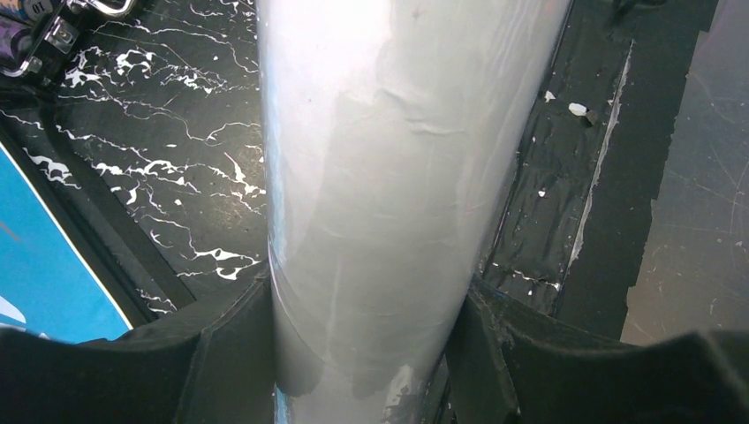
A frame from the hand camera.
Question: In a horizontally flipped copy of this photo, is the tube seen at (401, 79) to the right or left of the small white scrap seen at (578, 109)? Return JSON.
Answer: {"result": "right"}

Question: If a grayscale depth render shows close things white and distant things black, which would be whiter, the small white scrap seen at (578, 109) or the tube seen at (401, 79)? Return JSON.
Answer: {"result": "the tube"}

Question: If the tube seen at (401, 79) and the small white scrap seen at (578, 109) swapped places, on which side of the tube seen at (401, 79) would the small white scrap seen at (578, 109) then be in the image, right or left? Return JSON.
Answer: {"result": "left"}

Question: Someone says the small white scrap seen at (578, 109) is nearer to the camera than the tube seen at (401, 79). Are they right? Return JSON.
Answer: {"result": "no"}

